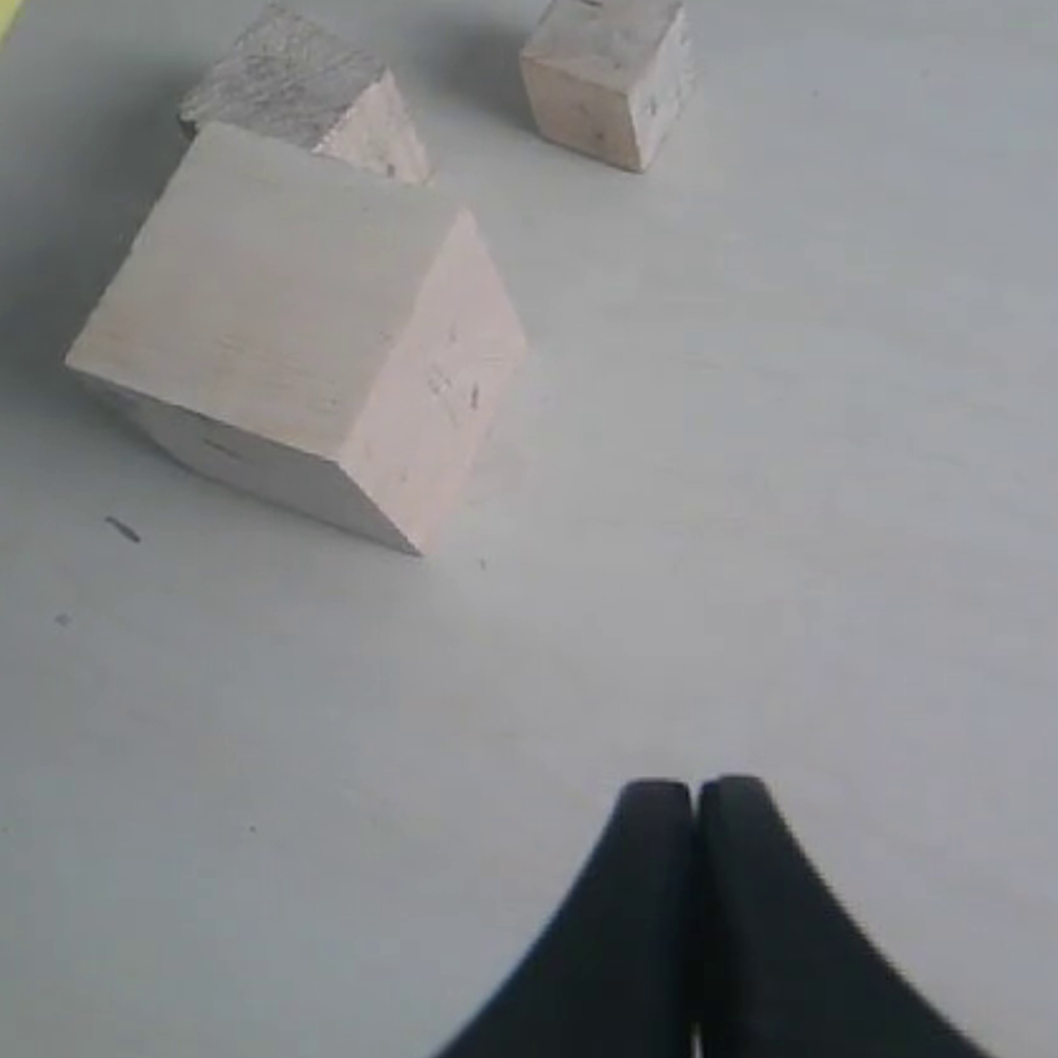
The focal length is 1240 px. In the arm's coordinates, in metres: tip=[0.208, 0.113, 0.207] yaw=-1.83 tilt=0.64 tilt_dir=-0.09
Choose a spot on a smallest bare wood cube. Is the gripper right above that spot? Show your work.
Smallest bare wood cube: at (608, 67)
Where the gripper would land: (766, 882)
Offset right in the image ≈ -0.049 m
Offset up in the image ≈ 0.243 m
Image right, in the arm's axes = (cos(yaw), sin(yaw)) = (cos(-1.83), sin(-1.83)) = (-0.256, -0.967)
Image up, in the arm's axes = (-sin(yaw), cos(yaw)) = (0.967, -0.256)
Move = offset right × image right + offset up × image up = -0.049 × (-0.256, -0.967) + 0.243 × (0.967, -0.256) = (0.248, -0.015) m
New position = tip + move = (0.208, 0.113) + (0.248, -0.015) = (0.456, 0.098) m
Distance to move = √(0.248² + (-0.015)²) = 0.248 m
Lined up (within 0.02 m)? 0.248 ≥ 0.02, so no
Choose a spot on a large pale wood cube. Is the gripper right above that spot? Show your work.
Large pale wood cube: at (304, 327)
Where the gripper would land: (766, 882)
Offset right in the image ≈ -0.115 m
Offset up in the image ≈ 0.133 m
Image right, in the arm's axes = (cos(yaw), sin(yaw)) = (cos(-1.83), sin(-1.83)) = (-0.256, -0.967)
Image up, in the arm's axes = (-sin(yaw), cos(yaw)) = (0.967, -0.256)
Move = offset right × image right + offset up × image up = -0.115 × (-0.256, -0.967) + 0.133 × (0.967, -0.256) = (0.158, 0.077) m
New position = tip + move = (0.208, 0.113) + (0.158, 0.077) = (0.366, 0.190) m
Distance to move = √(0.158² + 0.077²) = 0.176 m
Lined up (within 0.02 m)? 0.176 ≥ 0.02, so no
